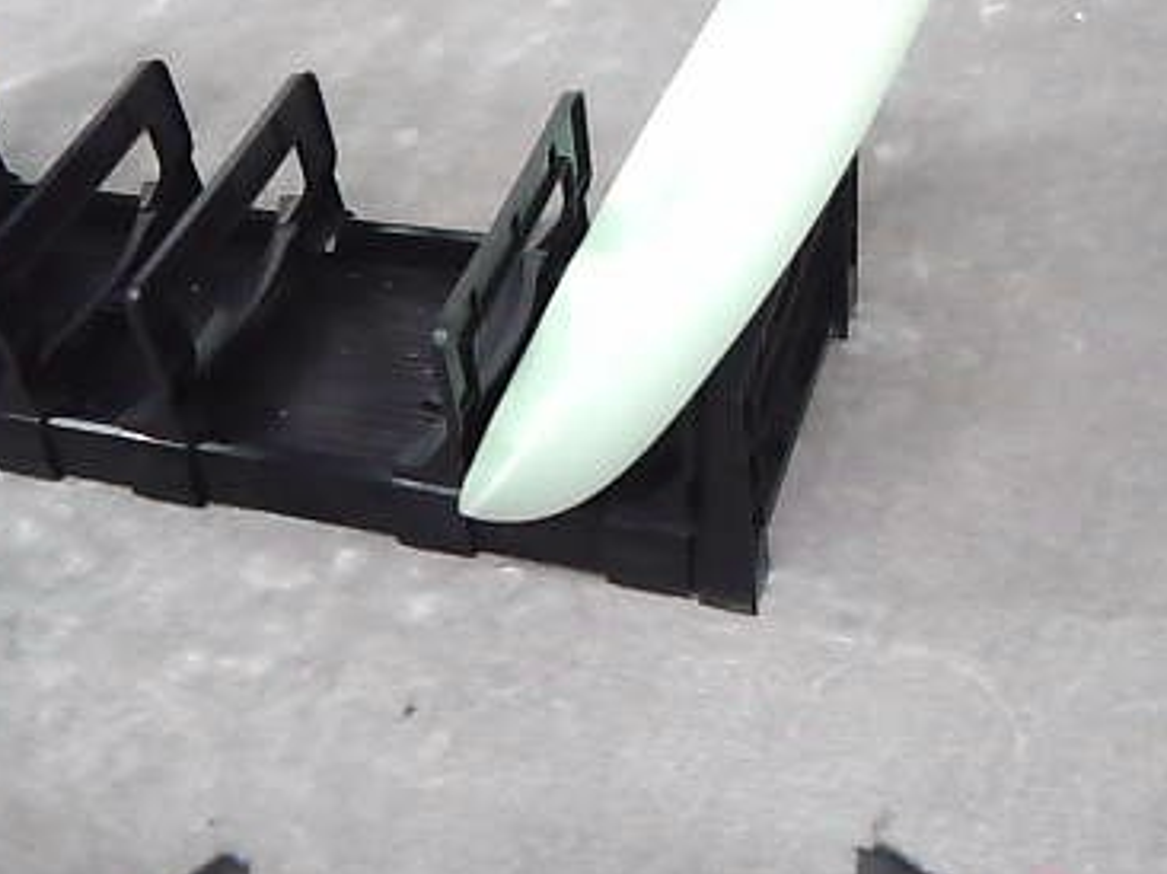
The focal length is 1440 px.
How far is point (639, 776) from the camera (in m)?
0.342
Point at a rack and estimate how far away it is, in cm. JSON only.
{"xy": [183, 342], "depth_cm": 39.2}
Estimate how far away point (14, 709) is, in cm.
38.3
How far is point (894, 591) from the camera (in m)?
0.365
